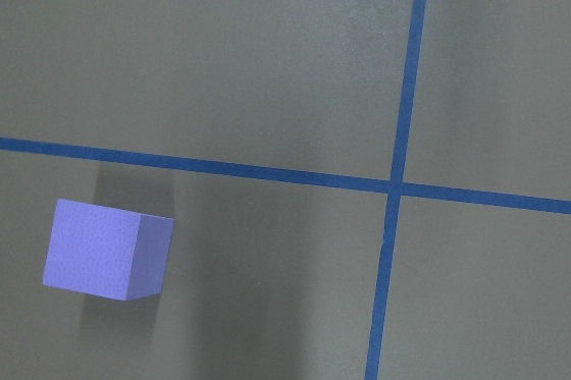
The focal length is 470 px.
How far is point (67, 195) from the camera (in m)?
0.384
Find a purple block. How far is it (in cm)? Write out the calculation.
Location: (107, 252)
Endpoints: (99, 296), (115, 209)
Span in pixels = sqrt((115 - 99)^2 + (296 - 209)^2) = 88 px
Physical span: about 6.0 cm
Distance from the camera = focal length * physical span / span in pixels = 470 * 6.0 / 88 = 32.0 cm
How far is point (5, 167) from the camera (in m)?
0.386
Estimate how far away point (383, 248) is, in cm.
37.0
